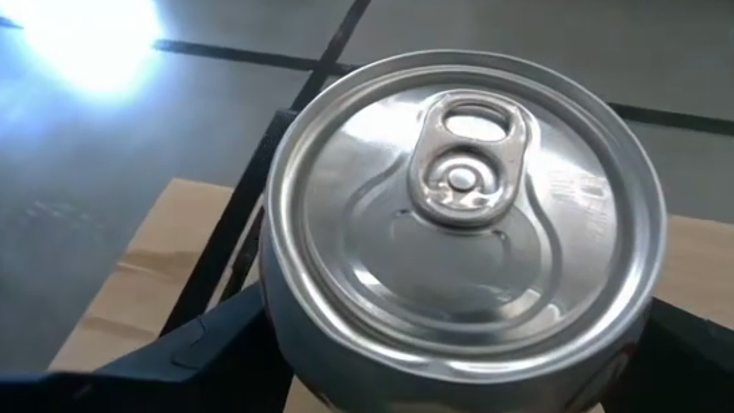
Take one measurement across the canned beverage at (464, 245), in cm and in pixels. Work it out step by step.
Physical size ≈ 6.6 cm
Opposite edges: (265, 227), (660, 264)
Apparent size = √((660 − 265)² + (264 − 227)²) = 397 px
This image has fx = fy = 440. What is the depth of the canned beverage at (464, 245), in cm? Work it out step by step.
Distance = focal length × physical size / apparent size = 440 × 6.6 / 397 = 7.3 cm
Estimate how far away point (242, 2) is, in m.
2.012
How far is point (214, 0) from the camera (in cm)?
203.2
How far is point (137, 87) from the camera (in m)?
1.725
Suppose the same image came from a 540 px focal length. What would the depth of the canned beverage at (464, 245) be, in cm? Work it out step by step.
Distance = focal length × physical size / apparent size = 540 × 6.6 / 397 = 9.0 cm
